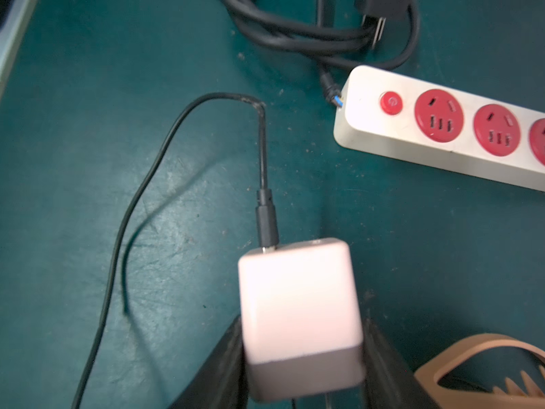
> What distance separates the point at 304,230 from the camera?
Approx. 0.166 meters.
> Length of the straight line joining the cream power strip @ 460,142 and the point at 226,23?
Approx. 0.205 meters.
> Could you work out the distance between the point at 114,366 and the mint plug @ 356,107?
I don't see a mint plug.
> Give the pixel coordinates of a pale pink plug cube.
300,318
